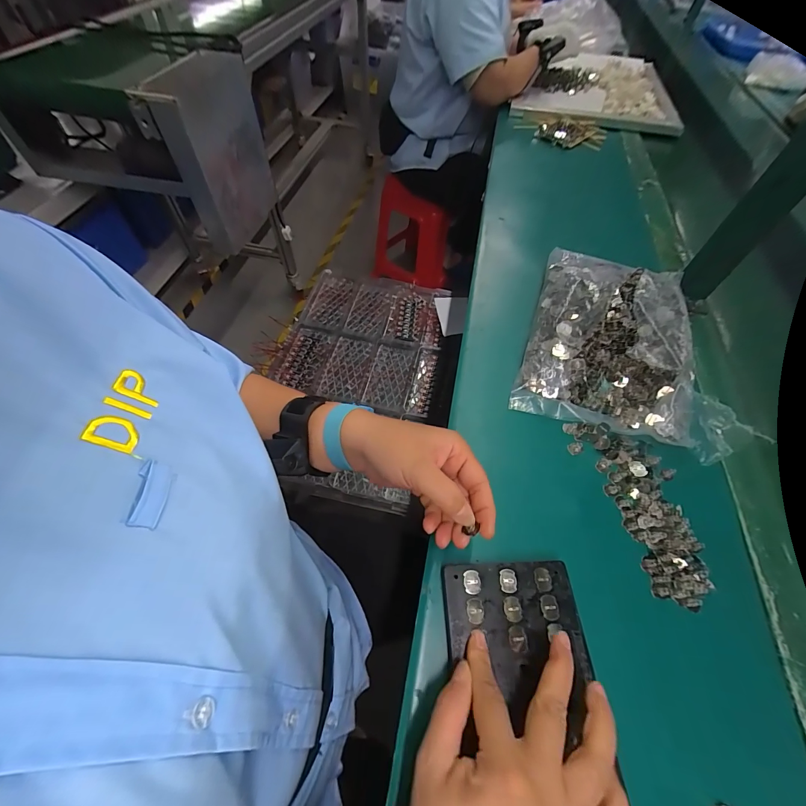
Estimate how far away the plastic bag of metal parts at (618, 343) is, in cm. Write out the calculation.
Opposite edges: (519, 368), (755, 433)
Physical span ≈ 30.8 cm
Span in pixels = sqrt((755 - 519)^2 + (433 - 368)^2) = 245 px
Focal length ≈ 350 px
Distance = focal length * physical span / span in pixels = 350 * 30.8 / 245 = 44.0 cm
